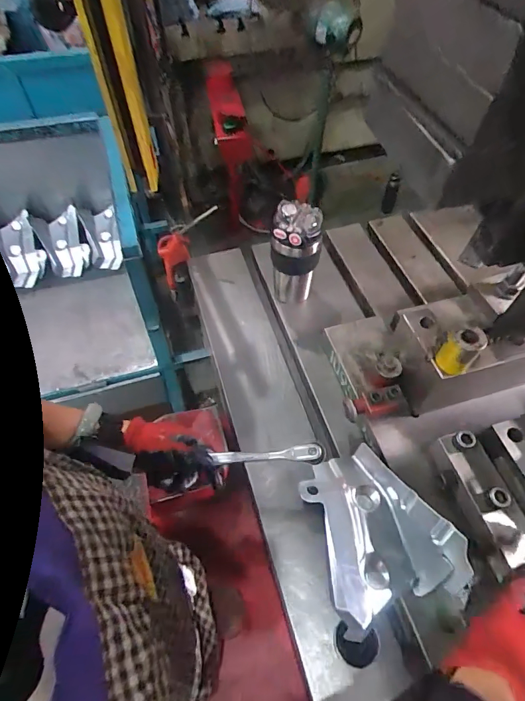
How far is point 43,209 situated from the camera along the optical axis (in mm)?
1162

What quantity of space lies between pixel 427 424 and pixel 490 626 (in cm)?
27.3

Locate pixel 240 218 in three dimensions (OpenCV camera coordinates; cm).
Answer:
(-11.4, -70.1, 213.0)

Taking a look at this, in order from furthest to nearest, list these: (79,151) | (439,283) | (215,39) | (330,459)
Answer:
(215,39) > (79,151) > (439,283) > (330,459)

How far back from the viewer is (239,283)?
755 millimetres

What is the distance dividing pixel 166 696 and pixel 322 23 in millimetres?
1505

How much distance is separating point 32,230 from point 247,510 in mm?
1024

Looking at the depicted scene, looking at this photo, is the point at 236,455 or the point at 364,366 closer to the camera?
the point at 236,455

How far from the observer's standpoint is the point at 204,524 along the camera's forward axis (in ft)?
1.939

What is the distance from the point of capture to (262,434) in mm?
623

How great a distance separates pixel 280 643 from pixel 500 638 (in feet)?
0.937

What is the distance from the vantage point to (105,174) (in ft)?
3.556

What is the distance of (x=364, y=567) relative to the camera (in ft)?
1.521

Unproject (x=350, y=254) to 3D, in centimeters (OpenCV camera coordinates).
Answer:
(17.2, -18.6, 78.0)

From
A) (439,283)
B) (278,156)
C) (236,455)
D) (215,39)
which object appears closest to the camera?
(236,455)

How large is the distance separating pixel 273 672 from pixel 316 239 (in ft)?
1.948

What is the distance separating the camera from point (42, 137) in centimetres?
103.2

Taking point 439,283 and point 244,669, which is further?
point 439,283

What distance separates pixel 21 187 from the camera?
1124 mm

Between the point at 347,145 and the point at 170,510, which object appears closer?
the point at 170,510

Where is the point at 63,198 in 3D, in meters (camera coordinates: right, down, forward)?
(-0.566, -0.434, 1.146)

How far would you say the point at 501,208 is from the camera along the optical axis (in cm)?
41.0

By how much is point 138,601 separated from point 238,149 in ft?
5.254
